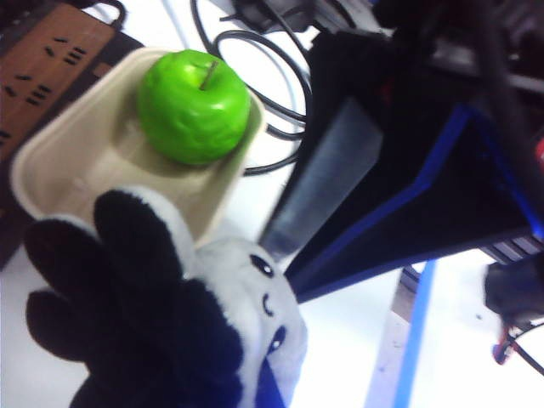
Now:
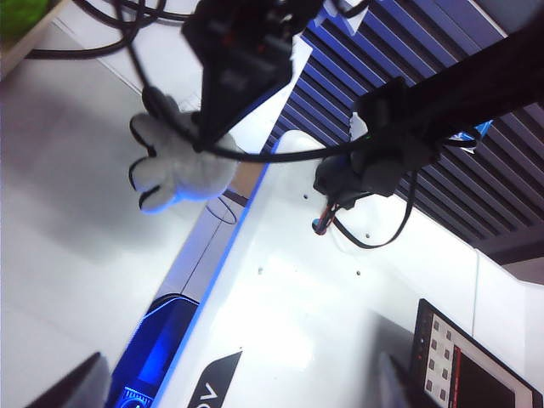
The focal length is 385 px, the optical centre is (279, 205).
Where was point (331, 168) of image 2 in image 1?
[514, 287]
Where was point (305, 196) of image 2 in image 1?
[478, 316]
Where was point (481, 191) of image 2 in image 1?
out of view
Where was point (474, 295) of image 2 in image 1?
out of view
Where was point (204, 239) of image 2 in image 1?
hidden
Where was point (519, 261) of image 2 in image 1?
out of view
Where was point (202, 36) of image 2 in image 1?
moved
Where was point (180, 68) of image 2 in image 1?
hidden
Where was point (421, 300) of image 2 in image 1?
out of view
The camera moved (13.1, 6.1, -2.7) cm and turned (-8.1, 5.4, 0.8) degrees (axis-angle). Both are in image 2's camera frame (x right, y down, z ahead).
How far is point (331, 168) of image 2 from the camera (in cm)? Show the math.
In image 1: (514, 287)
Lens distortion: small
Without the rotation = (514, 287) rotated by (8.1, -5.4, -0.8) degrees = (464, 226)
Disparity in x = 464 - 331 = 133 px
Pixels from centre = 464 - 279 = 185 px
Depth = (focal length · move right - pixels from centre · move ahead) / disparity = (385 · 13.1 - 185 · (-2.7)) / 133 = (5043.5 - (-499.5)) / 133 = 5543 / 133 = 41.7 cm
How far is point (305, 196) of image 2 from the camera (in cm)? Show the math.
In image 1: (478, 316)
Lens distortion: small
Without the rotation = (478, 316) rotated by (8.1, -5.4, -0.8) degrees = (430, 253)
Disparity in x = 430 - 305 = 125 px
Pixels from centre = 430 - 279 = 151 px
Depth = (focal length · move right - pixels from centre · move ahead) / disparity = (385 · 13.1 - 151 · (-2.7)) / 125 = (5043.5 - (-407.7)) / 125 = 5451.2 / 125 = 43.6 cm
